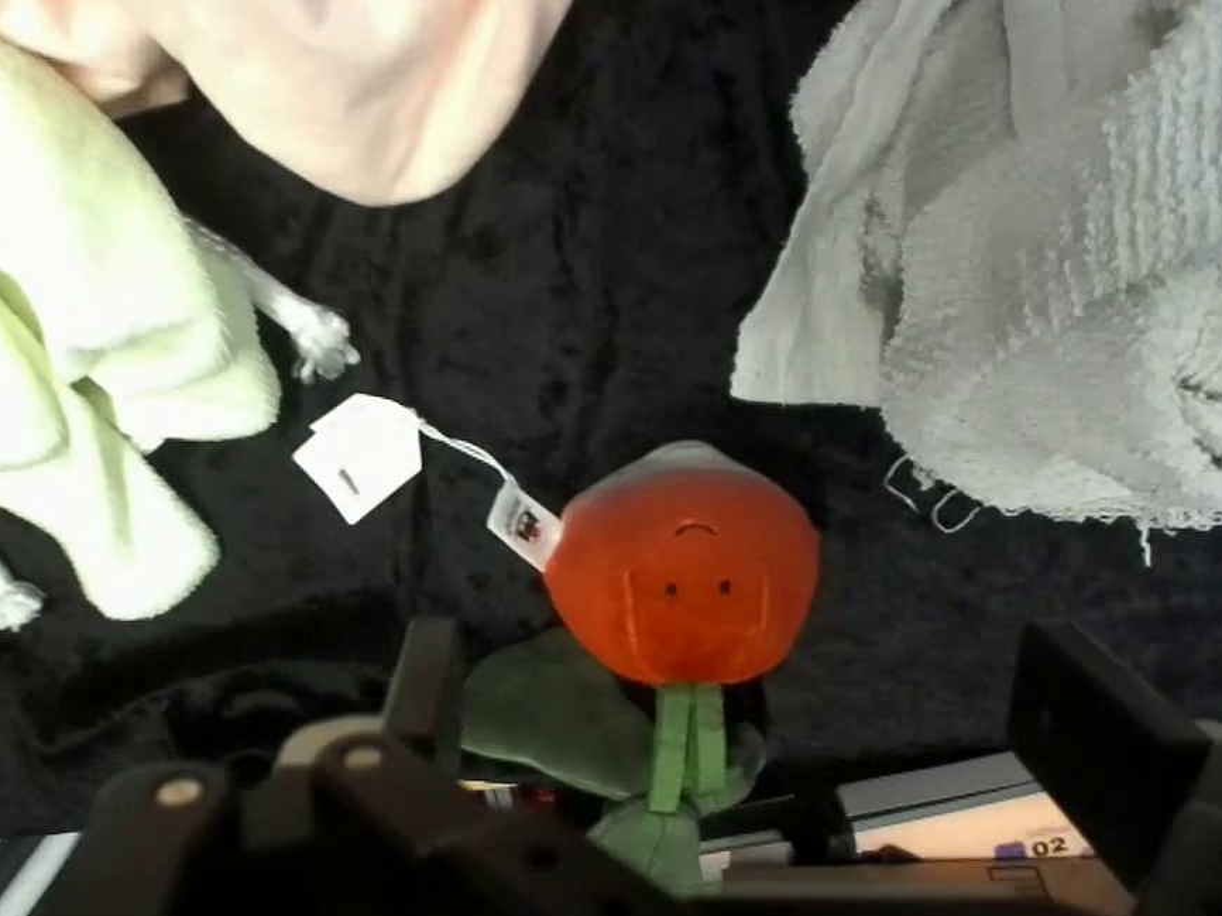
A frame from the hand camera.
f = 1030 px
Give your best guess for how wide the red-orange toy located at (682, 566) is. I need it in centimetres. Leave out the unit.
7.9
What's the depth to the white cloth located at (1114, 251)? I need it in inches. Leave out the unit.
8.3
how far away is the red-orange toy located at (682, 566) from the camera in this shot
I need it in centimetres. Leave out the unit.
29.0
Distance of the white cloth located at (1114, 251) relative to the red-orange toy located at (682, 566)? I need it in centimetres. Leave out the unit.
13.0
